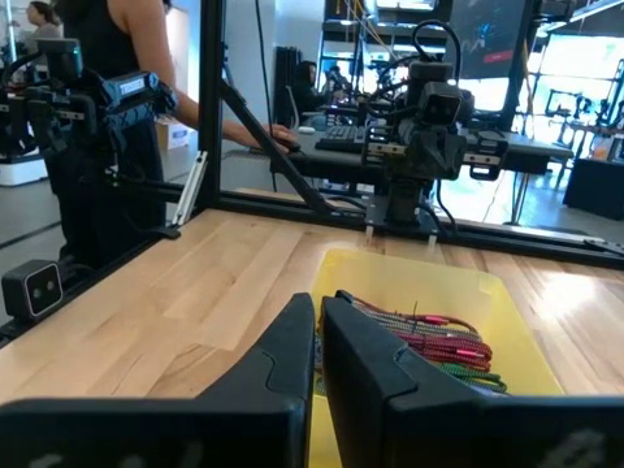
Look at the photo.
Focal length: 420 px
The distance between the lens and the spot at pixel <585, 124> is 495.3 centimetres.
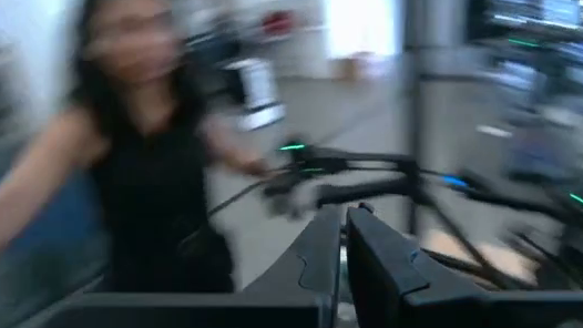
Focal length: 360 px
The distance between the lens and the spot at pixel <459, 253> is 88.4 centimetres.
